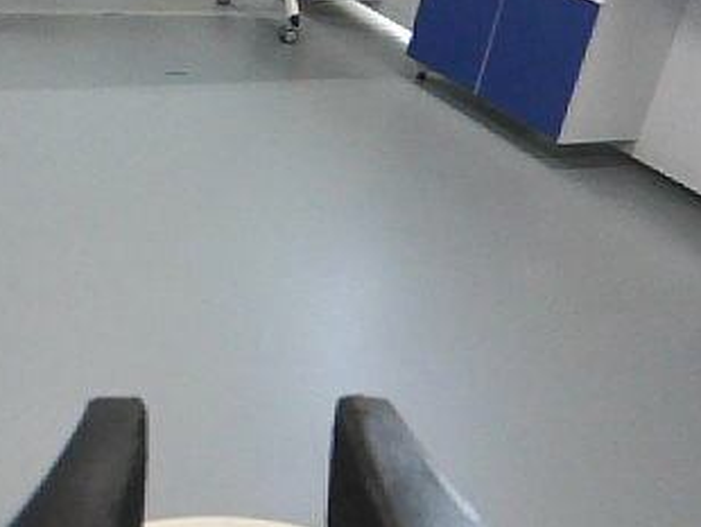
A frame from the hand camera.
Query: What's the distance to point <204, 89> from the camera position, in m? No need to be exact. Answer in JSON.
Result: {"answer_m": 3.38}
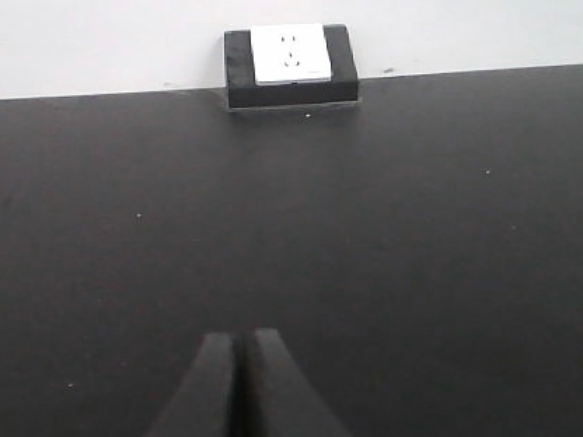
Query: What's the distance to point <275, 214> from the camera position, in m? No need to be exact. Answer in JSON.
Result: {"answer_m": 0.52}
